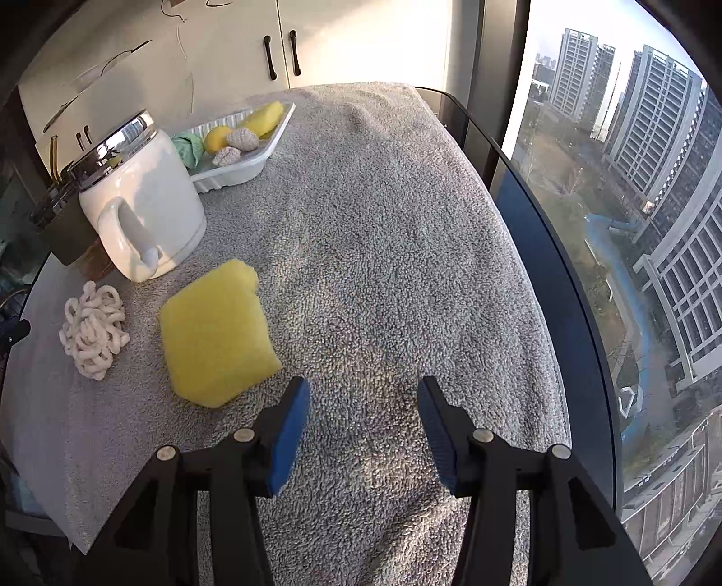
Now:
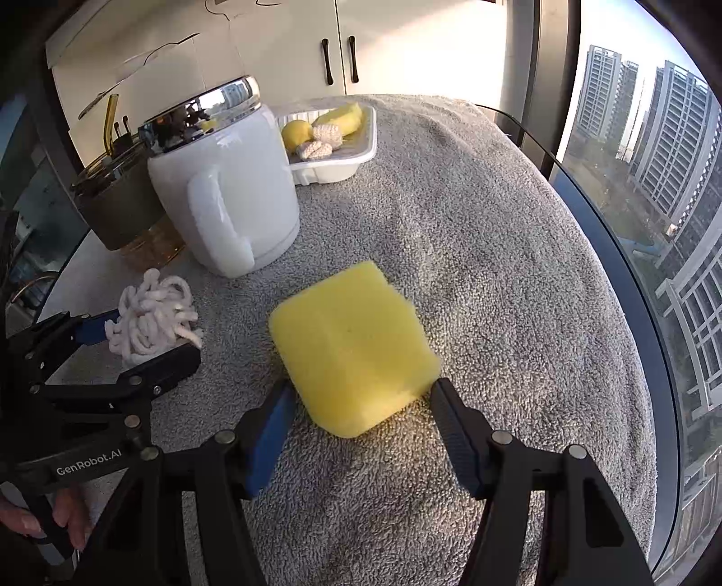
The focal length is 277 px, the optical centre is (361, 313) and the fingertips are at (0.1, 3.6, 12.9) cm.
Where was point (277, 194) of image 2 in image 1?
[177, 207]
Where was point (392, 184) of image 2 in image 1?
[290, 178]
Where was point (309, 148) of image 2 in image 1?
[219, 155]
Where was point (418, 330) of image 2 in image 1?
[259, 319]
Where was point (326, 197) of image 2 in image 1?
[231, 199]
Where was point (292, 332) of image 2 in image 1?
[168, 327]
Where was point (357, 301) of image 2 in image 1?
[209, 296]
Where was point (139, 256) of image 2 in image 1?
[90, 265]
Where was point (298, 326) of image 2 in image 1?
[172, 322]
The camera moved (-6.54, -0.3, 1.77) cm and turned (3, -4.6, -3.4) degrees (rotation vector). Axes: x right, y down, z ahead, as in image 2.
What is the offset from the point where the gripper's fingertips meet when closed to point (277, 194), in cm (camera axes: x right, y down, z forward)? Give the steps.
Match in image 1: (177, 207)
Lens distortion: too large to triangulate
Depth: about 15.0 cm
Right of the camera: about -5.1 cm
Down from the camera: about -7.2 cm
Offset = (right, down, depth) - fingertips = (-5.1, -7.2, 15.0) - (0.1, 3.6, 12.9) = (-5.2, -10.8, 2.1) cm
Would the fingertips close on that exact spot? no
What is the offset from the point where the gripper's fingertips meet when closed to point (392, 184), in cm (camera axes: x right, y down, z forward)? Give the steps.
Match in image 1: (290, 178)
Lens distortion: too large to triangulate
Depth: about 21.9 cm
Right of the camera: about 2.6 cm
Down from the camera: about -11.1 cm
Offset = (right, down, depth) - fingertips = (2.6, -11.1, 21.9) - (0.1, 3.6, 12.9) = (2.5, -14.7, 9.0) cm
Would the fingertips close on that exact spot? no
